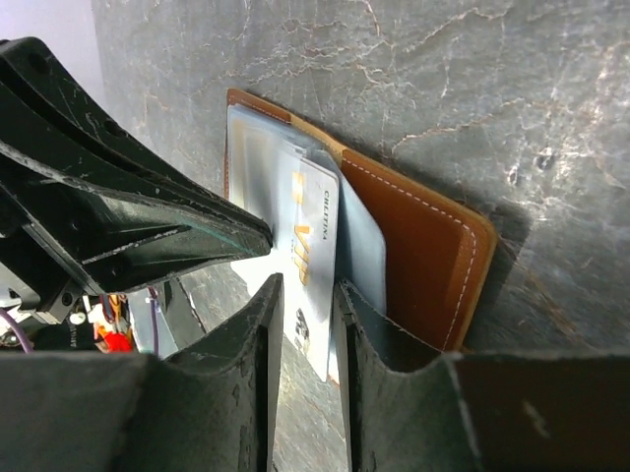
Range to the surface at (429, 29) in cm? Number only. 10.0
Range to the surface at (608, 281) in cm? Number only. 7.8
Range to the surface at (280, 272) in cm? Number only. 17.8
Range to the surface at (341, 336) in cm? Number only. 12.2
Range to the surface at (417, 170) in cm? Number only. 11.4
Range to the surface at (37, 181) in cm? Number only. 14.1
